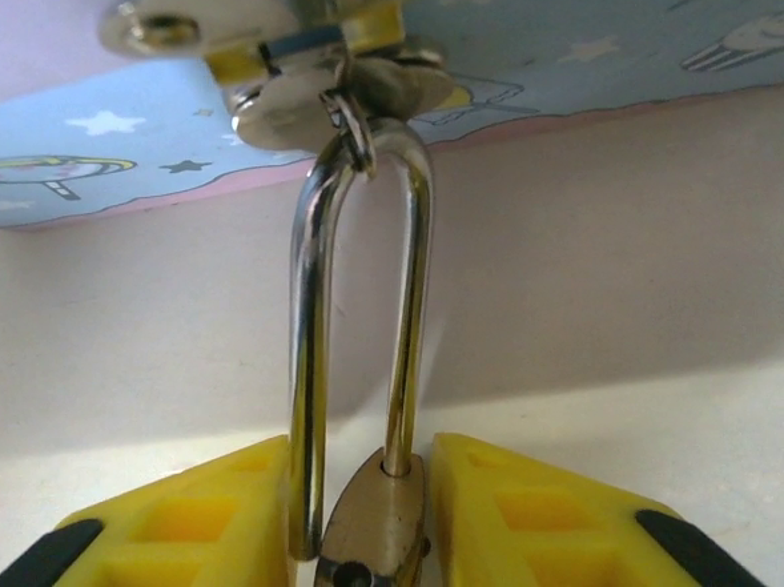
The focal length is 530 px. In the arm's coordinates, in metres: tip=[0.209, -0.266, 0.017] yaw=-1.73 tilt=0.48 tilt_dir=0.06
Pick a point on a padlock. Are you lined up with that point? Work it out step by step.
Padlock: pixel (308, 374)
Spot straight below the gripper: (367, 461)
Offset right in the picture ≈ -0.003 m
Offset up in the picture ≈ 0.022 m
Picture right, in the arm's axes = (cos(yaw), sin(yaw)) = (cos(-1.73), sin(-1.73)) = (-0.159, -0.987)
Picture up, in the arm's axes = (-sin(yaw), cos(yaw)) = (0.987, -0.159)
Move = offset right × picture right + offset up × picture up = -0.003 × (-0.159, -0.987) + 0.022 × (0.987, -0.159) = (0.022, -0.001) m
Goal = tip + move = (0.209, -0.266) + (0.022, -0.001) = (0.231, -0.267) m
Distance to move = √(0.022² + (-0.001)²) = 0.022 m
Lined up (within 0.02 m)? 0.022 ≥ 0.02, so no
